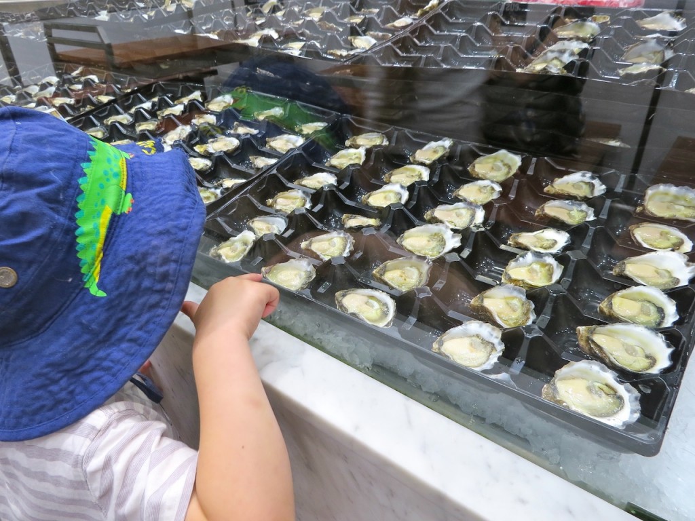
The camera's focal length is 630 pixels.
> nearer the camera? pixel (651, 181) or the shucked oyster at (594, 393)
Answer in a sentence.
Between pixel (651, 181) and the shucked oyster at (594, 393), the lens is nearest to the shucked oyster at (594, 393).
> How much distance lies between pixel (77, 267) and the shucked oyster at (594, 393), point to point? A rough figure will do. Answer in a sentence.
Taking depth into account, pixel (77, 267) and the shucked oyster at (594, 393) are 0.41 m apart.
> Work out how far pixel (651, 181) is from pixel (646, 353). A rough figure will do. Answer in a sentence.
Measured point to point, pixel (651, 181) and pixel (646, 353) are 0.25 m apart.
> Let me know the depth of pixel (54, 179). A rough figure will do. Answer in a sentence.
In this image, the depth of pixel (54, 179) is roughly 0.45 m.
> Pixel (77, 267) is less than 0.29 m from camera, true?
Nope.
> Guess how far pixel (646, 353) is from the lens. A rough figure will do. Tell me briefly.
The scene depth at pixel (646, 353) is 0.50 m.
